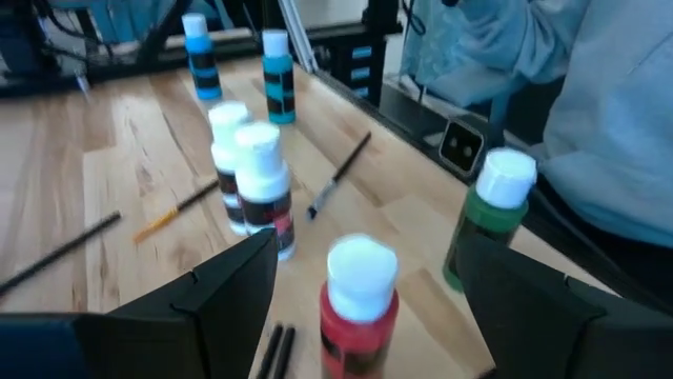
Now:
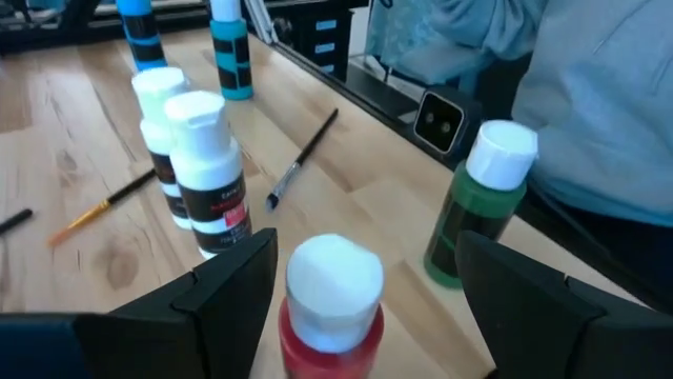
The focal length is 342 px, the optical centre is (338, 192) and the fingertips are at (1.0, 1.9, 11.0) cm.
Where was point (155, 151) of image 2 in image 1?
[222, 169]
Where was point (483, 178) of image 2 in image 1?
[489, 198]
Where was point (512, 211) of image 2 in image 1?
[517, 226]
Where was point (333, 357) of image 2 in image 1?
[361, 327]
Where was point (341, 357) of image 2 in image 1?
[366, 327]
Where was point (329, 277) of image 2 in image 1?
[359, 267]
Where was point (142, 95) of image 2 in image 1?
[215, 125]
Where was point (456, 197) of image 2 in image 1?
[468, 213]
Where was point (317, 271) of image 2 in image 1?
[349, 260]
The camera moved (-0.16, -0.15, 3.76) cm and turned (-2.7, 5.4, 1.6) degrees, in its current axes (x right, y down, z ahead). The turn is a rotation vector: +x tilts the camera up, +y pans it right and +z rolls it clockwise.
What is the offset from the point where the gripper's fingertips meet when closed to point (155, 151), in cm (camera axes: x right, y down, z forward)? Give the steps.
Same point in image 1: (222, 169)
Lens distortion: small
Without the rotation = (222, 169) rotated by (2.7, -5.4, -1.6) degrees = (183, 155)
Parallax in x = 183 - 155 = 28 px
Pixels from centre = 183 - 338 = -155 px
Depth = (focal length * move right - pixels from centre * move ahead) / parallax = (342 * (-0.16) - (-155) * 3.76) / 28 = (-54.72 - (-582.8)) / 28 = 528.08 / 28 = 18.9 cm
Right of the camera = (x - centre x) * depth / focal length = (155 - 338) * 18.9 / 342 = -10.1 cm
Down from the camera = (y - centre y) * depth / focal length = (151 - 192) * 18.9 / 342 = -2.3 cm
From the fingertips = (right, down, depth) - fingertips = (-10.1, -2.3, 18.9) - (1.0, 1.9, 11.0) = (-11.1, -4.2, 7.9) cm
Between the fingers? no
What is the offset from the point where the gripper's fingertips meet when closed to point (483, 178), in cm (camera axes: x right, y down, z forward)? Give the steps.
Same point in image 1: (489, 198)
Lens distortion: small
Without the rotation = (489, 198) rotated by (2.7, -5.4, -1.6) degrees = (452, 178)
Parallax in x = 452 - 483 = -31 px
Pixels from centre = 452 - 338 = 114 px
Depth = (focal length * move right - pixels from centre * move ahead) / parallax = (342 * (-0.16) - 114 * 3.76) / (-31) = (-54.72 - 428.64) / (-31) = -483.36 / (-31) = 15.6 cm
Right of the camera = (x - centre x) * depth / focal length = (483 - 338) * 15.6 / 342 = 6.6 cm
Down from the camera = (y - centre y) * depth / focal length = (178 - 192) * 15.6 / 342 = -0.6 cm
From the fingertips = (right, down, depth) - fingertips = (6.6, -0.6, 15.6) - (1.0, 1.9, 11.0) = (5.6, -2.5, 4.6) cm
Between the fingers? no
